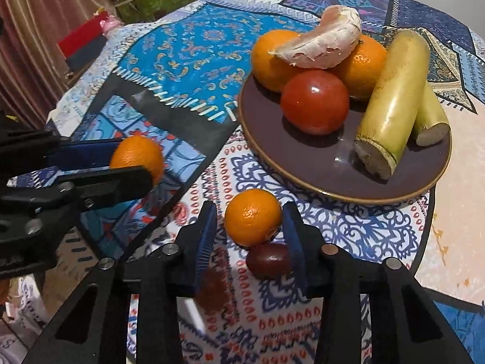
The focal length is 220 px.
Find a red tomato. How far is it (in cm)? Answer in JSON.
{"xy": [315, 99], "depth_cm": 13.1}
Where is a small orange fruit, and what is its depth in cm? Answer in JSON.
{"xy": [253, 215], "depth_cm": 10.5}
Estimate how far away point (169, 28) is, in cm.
26.4
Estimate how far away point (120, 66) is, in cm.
24.9
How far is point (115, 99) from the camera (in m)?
0.211
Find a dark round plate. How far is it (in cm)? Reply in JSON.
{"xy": [327, 166], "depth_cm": 14.2}
